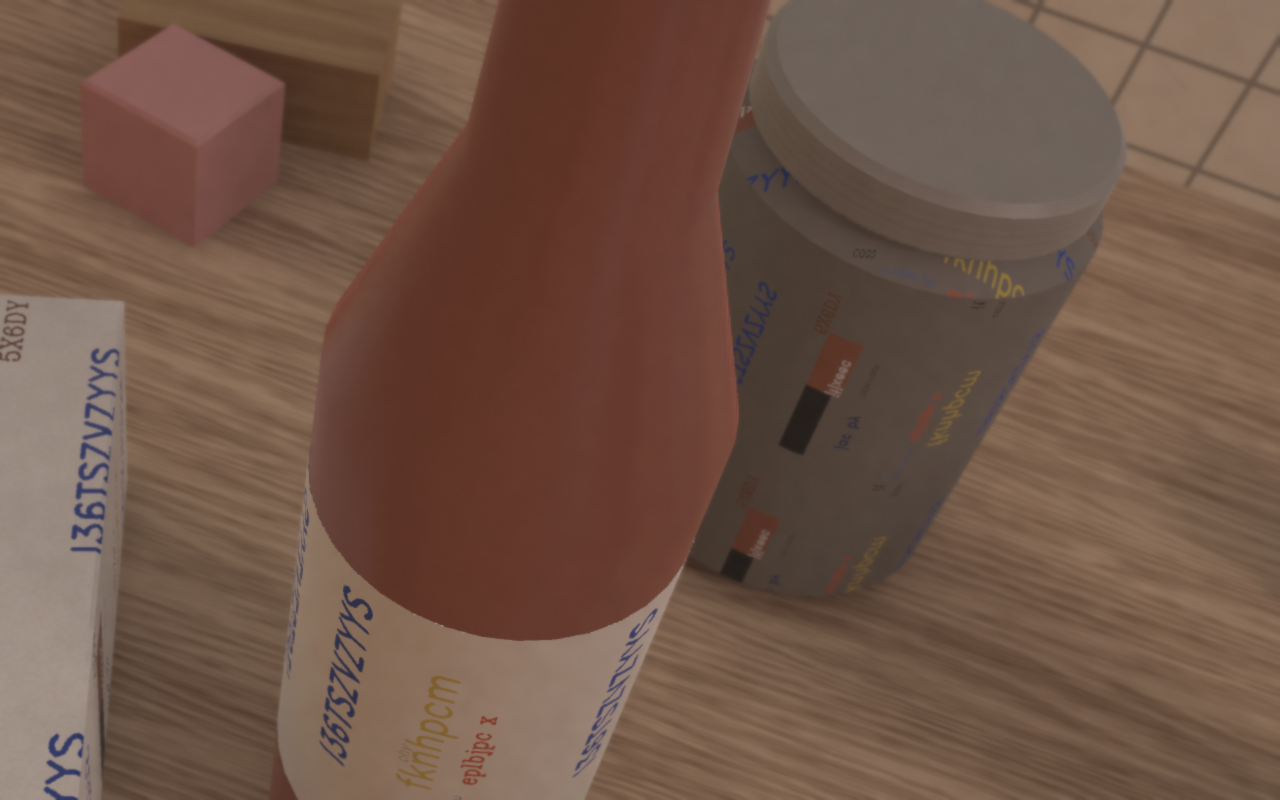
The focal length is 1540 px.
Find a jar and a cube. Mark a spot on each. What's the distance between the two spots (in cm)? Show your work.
Jar: at (890, 270), depth: about 29.9 cm
Cube: at (181, 133), depth: about 38.7 cm
Offset in the image plane: about 16.9 cm
Depth offset = 38.7 - 29.9 = 8.8 cm
Distance = sqrt(offset in the image plane^2 + depth offset^2) = sqrt(16.9^2 + 8.8^2) = 19.1 cm
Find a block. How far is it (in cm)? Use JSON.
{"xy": [298, 50], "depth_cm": 43.0}
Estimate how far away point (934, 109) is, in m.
0.306
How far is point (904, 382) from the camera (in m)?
0.318
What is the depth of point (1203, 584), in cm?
41.6
